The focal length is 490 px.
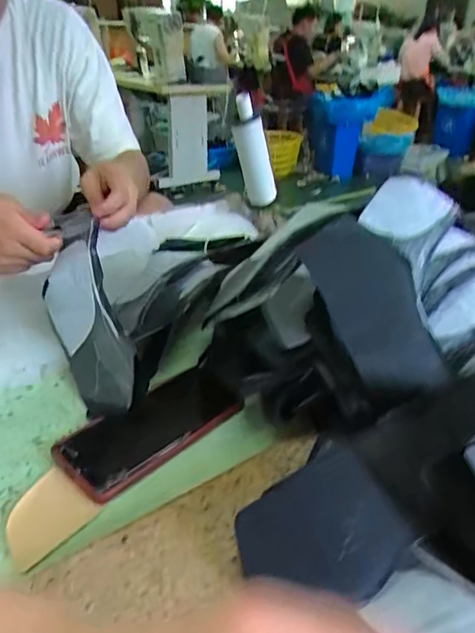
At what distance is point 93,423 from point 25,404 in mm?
84

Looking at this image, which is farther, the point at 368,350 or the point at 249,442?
the point at 249,442

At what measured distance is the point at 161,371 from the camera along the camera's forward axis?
518mm

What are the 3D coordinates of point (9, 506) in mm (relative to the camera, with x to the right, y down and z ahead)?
(-174, 145, 372)

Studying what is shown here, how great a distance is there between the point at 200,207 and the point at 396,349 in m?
0.50

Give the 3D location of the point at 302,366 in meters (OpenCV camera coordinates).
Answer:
(0.053, 0.041, 0.398)

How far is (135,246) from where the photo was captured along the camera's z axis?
770mm

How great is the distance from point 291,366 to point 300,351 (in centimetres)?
1.6

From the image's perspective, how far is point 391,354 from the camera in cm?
37.0

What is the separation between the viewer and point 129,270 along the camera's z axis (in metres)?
0.64

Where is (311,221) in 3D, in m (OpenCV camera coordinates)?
(0.075, -0.097, 0.497)

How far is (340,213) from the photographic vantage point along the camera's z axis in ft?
1.59

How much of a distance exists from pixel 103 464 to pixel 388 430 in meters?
0.23

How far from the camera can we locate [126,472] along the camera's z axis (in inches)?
15.45

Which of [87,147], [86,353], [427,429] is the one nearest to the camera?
[427,429]

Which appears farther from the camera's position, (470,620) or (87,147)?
(87,147)

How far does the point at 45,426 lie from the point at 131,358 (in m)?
0.10

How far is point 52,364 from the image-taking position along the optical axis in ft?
1.66

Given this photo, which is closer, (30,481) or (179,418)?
(30,481)

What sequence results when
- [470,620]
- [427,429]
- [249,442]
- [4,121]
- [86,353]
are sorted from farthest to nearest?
[4,121] → [86,353] → [249,442] → [427,429] → [470,620]

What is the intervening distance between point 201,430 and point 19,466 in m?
0.15

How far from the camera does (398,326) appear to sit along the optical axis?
0.38m

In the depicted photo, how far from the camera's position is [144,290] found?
1.892 ft
